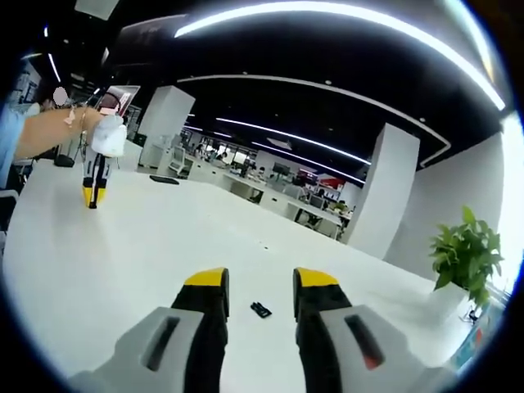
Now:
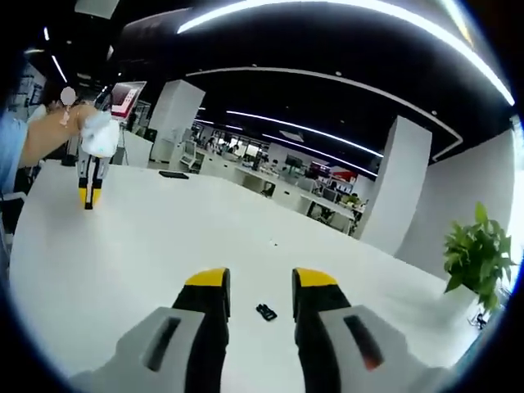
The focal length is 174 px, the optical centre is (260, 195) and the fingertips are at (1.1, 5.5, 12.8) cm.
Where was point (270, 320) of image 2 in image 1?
[265, 318]
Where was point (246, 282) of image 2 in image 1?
[242, 283]
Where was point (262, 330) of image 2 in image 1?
[258, 327]
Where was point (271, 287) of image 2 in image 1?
[266, 287]
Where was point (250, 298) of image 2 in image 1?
[245, 296]
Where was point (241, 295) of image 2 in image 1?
[238, 295]
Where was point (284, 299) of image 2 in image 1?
[281, 299]
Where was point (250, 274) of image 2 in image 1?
[244, 275]
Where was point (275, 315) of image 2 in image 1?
[270, 313]
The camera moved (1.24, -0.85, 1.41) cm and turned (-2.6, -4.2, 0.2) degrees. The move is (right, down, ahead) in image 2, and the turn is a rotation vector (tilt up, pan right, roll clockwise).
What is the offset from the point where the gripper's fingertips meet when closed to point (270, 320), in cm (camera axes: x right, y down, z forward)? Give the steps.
In image 1: (265, 318)
Lens distortion: too large to triangulate
Estimated depth ≈ 20.9 cm
Right of the camera ≈ 1.5 cm
Down from the camera ≈ 18.5 cm
From the fingertips = (right, down, depth) − fingertips = (1.5, 18.5, 20.9) − (1.1, 5.5, 12.8) = (0.4, 13.0, 8.1) cm
Between the fingers? no
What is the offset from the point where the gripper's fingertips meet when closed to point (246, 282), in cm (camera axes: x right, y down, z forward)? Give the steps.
In image 1: (242, 283)
Lens distortion: small
With the camera's turn undone = (242, 283) rotated by (2.6, 4.2, -0.2) degrees = (255, 273)
Disparity in x = 255 − 246 = 9 px, too small to triangulate
Estimated depth ≈ 28.1 cm
Right of the camera ≈ -2.6 cm
Down from the camera ≈ 15.5 cm
From the fingertips = (right, down, depth) − fingertips = (-2.6, 15.5, 28.1) − (1.1, 5.5, 12.8) = (-3.7, 10.0, 15.3) cm
Between the fingers? no
